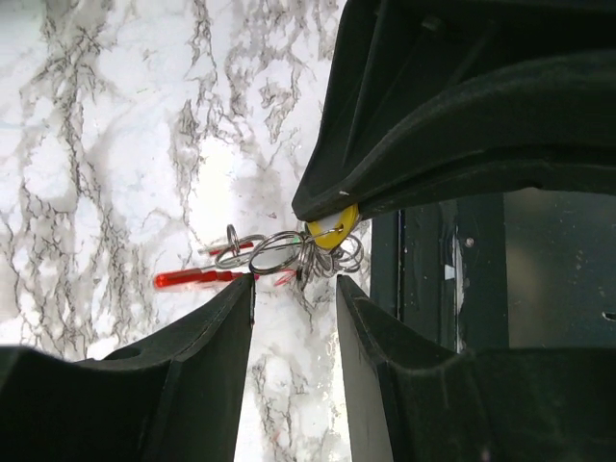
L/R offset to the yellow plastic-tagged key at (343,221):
17 millimetres right
